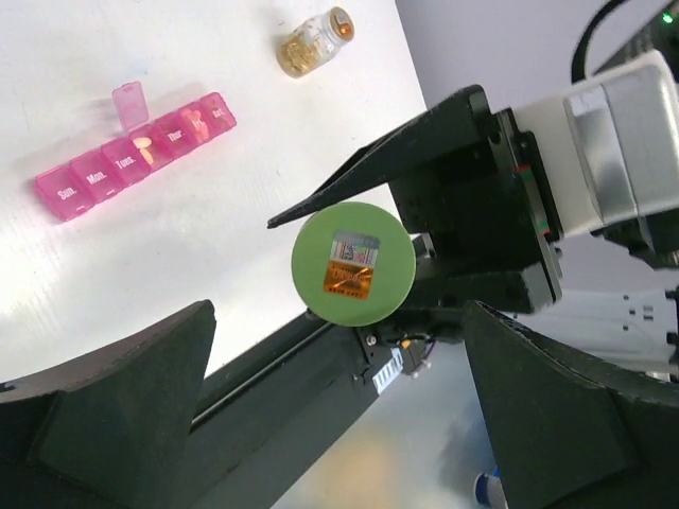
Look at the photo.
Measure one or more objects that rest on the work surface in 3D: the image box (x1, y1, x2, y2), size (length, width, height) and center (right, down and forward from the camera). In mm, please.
pink pill organizer: [34, 83, 237, 221], [194, 69, 44], [-180, -108, 375] mm

